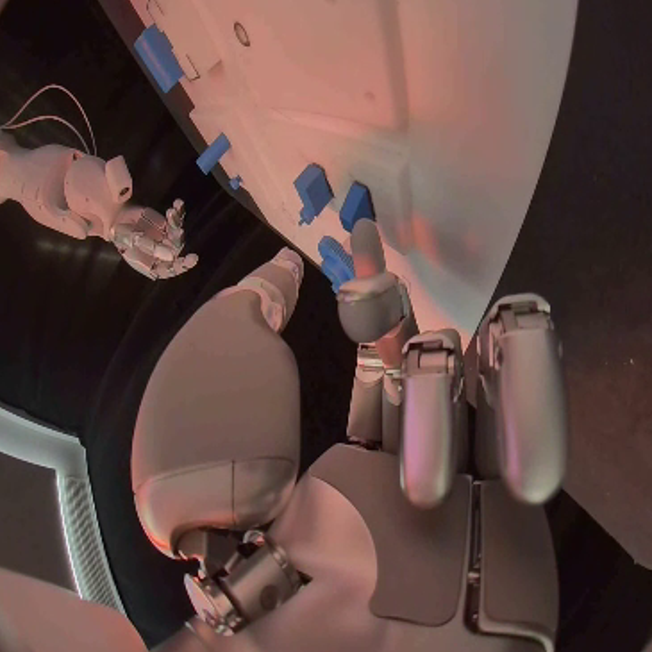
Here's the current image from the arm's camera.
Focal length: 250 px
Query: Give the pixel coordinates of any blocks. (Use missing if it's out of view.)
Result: column 358, row 202
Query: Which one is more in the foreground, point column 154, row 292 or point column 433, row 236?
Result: Point column 433, row 236.
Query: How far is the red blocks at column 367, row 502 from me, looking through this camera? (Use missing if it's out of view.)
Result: missing
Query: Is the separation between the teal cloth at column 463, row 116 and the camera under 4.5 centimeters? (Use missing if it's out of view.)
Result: missing
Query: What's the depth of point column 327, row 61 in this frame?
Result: 6.9 centimeters.
